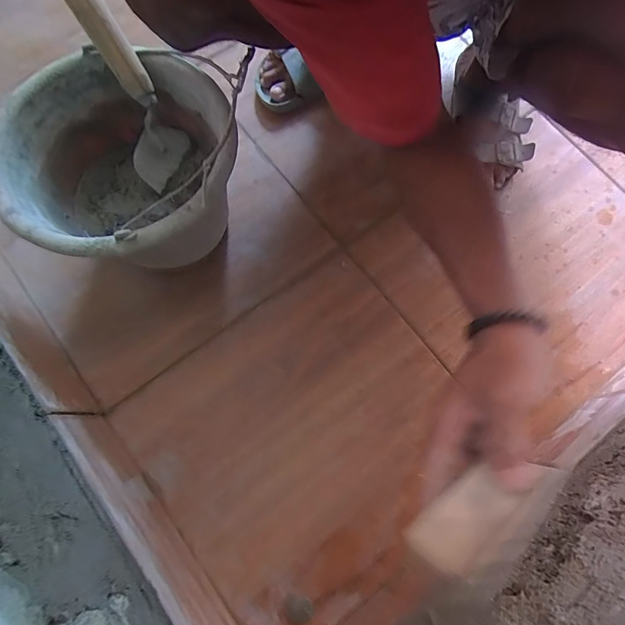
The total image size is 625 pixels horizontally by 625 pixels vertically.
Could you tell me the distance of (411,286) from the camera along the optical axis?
1.696 ft

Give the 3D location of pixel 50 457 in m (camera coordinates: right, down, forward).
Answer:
(-0.243, 0.139, 0.375)

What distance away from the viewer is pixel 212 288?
537mm

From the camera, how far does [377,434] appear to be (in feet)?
1.523

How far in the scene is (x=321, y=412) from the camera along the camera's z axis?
480mm

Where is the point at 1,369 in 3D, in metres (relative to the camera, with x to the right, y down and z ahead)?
(-0.304, 0.059, 0.406)

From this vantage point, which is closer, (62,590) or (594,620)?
(594,620)

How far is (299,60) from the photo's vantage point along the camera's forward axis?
23.14 inches

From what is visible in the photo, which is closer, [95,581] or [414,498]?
[95,581]

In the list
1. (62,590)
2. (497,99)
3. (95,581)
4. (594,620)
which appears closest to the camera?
(594,620)

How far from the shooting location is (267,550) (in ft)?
1.429

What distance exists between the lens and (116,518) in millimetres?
385

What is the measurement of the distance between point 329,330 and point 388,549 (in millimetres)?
279

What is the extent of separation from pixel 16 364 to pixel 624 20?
25.02 inches

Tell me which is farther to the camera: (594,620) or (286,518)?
(286,518)

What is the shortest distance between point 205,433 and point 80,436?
0.130 meters

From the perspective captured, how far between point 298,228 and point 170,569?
440 millimetres

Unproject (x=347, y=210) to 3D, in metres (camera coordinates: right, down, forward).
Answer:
(0.055, -0.147, 0.554)

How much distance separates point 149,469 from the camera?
0.459 meters

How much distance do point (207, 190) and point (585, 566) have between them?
0.444m

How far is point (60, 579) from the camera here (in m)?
0.291

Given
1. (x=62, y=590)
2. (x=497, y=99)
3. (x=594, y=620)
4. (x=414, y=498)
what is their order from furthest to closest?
(x=497, y=99), (x=414, y=498), (x=62, y=590), (x=594, y=620)

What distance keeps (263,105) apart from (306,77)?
0.079 meters
